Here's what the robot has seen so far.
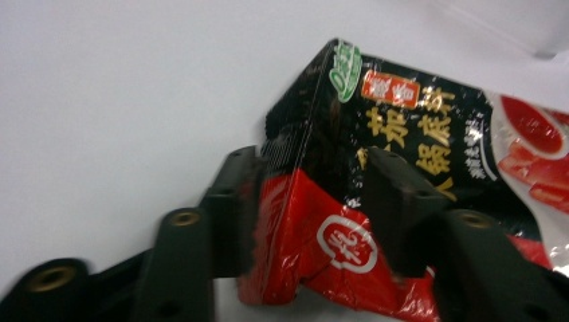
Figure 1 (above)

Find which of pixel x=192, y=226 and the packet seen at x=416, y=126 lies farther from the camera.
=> the packet seen at x=416, y=126
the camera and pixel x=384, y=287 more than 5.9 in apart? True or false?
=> false
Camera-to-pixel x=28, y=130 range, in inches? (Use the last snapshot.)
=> 5.9 in
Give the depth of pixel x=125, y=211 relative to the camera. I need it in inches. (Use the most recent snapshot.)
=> 5.2 in
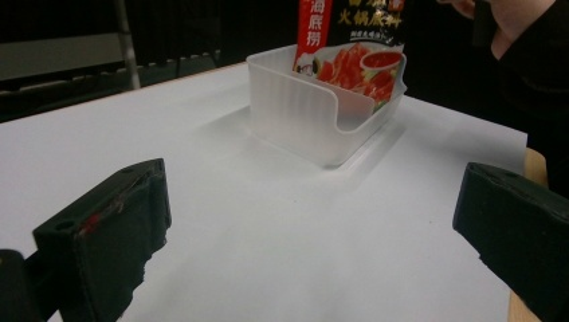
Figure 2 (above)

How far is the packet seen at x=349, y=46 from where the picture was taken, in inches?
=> 15.0 in
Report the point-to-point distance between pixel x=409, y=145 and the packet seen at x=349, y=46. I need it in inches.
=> 6.1 in
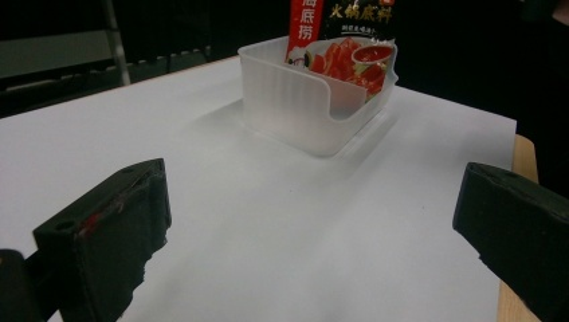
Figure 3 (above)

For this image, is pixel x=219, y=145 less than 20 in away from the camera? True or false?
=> true
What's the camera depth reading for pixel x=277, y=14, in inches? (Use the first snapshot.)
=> 9.3 in
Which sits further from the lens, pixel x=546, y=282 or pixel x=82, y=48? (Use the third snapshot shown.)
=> pixel x=82, y=48
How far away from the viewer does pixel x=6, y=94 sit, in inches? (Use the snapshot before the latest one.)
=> 66.4 in
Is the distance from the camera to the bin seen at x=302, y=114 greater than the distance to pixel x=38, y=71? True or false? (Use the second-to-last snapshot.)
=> false
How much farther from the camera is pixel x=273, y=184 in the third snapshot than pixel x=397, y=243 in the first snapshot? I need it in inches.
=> 8.3 in
